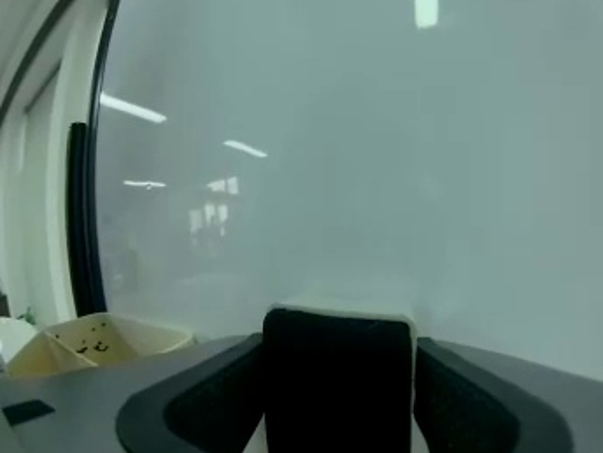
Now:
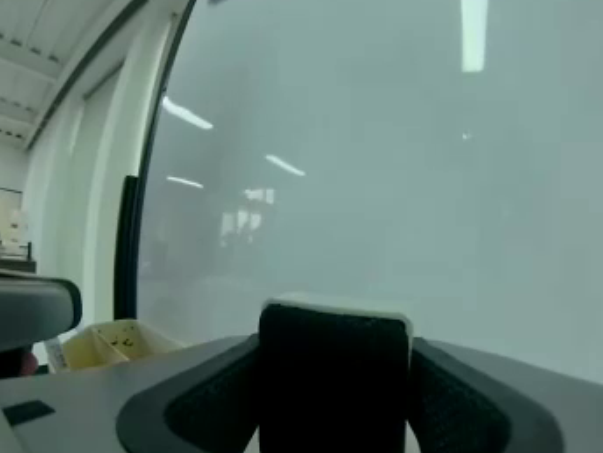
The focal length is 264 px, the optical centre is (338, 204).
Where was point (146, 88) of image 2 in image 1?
[86, 83]
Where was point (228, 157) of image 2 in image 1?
[213, 41]
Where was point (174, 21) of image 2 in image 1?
[107, 7]
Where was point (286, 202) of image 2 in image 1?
[316, 61]
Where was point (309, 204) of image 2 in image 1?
[354, 54]
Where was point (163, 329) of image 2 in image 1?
[145, 313]
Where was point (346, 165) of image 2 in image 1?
[398, 1]
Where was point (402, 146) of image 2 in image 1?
out of view
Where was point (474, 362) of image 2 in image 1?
on the gripper
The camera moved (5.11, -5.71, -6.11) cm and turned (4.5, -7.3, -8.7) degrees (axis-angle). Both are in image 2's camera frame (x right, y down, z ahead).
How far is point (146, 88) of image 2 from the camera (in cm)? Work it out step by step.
Match in image 1: (86, 83)
Lens distortion: too large to triangulate
Depth by eye: about 134.3 cm
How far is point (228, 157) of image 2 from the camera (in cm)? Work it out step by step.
Match in image 1: (213, 41)
Lens distortion: too large to triangulate
Depth by eye: about 21.5 cm
